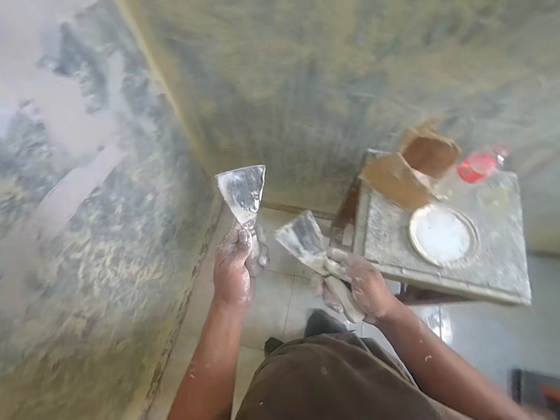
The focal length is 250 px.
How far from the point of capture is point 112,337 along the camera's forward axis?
33.77 inches

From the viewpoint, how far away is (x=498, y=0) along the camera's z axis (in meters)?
0.494

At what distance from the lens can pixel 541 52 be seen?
1.805 ft

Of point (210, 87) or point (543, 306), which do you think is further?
point (543, 306)

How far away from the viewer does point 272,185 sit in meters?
1.353

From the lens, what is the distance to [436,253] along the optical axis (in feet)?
2.325

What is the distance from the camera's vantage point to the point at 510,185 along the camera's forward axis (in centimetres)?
74.2

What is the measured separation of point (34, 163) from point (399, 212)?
85.7cm

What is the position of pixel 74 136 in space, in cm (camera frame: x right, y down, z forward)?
(-46.0, -16.5, 57.2)

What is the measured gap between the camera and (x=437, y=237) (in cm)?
71.5

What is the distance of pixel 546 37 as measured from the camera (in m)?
0.526

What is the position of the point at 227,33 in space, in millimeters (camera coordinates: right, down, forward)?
(-131, -446, 643)

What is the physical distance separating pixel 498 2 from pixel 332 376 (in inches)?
28.79

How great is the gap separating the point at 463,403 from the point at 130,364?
112.1 centimetres

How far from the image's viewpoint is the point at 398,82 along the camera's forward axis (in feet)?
2.177

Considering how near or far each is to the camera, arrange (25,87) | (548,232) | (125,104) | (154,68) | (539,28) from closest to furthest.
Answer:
(25,87) < (539,28) < (125,104) < (154,68) < (548,232)

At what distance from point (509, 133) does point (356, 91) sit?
1.554 feet

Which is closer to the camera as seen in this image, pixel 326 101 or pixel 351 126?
pixel 326 101

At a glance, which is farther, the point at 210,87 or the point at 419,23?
the point at 210,87

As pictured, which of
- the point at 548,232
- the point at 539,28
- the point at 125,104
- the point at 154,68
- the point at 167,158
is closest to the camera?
the point at 539,28

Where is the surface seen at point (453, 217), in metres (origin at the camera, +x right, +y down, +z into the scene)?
(0.488, 0.022, 0.715)

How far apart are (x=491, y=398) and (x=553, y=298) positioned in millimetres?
1490

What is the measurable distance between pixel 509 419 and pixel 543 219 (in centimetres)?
141.1
